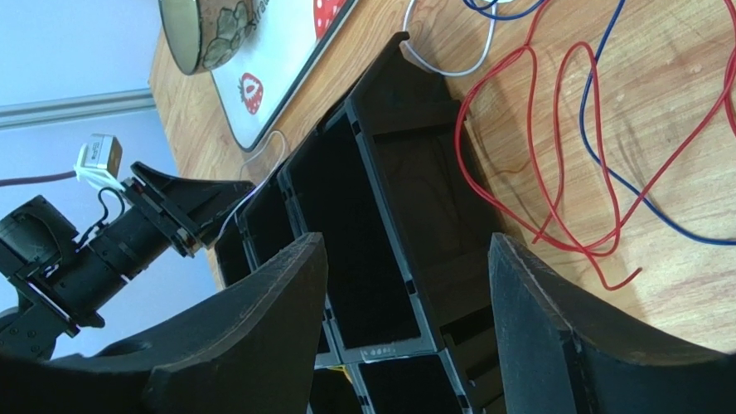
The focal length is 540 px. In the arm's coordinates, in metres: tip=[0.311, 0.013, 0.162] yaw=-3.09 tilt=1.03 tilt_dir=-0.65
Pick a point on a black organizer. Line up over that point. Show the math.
Black organizer: at (431, 294)
Spot straight below the gripper: (671, 156)
Offset right in the picture ≈ -0.080 m
Offset up in the picture ≈ -0.076 m
Picture right, in the arm's axes = (cos(yaw), sin(yaw)) = (cos(-3.09), sin(-3.09)) = (-0.999, -0.052)
Picture up, in the arm's axes = (-sin(yaw), cos(yaw)) = (0.052, -0.999)
Move = offset right · picture right + offset up · picture up = -0.080 · (-0.999, -0.052) + (-0.076) · (0.052, -0.999) = (0.076, 0.080) m
New position = tip + move = (0.311, 0.013) + (0.076, 0.080) = (0.387, 0.093) m
Length of the move = √(0.076² + 0.080²) = 0.110 m
Lined up before the move (within 0.02 m)? 0.110 ≥ 0.02, so no
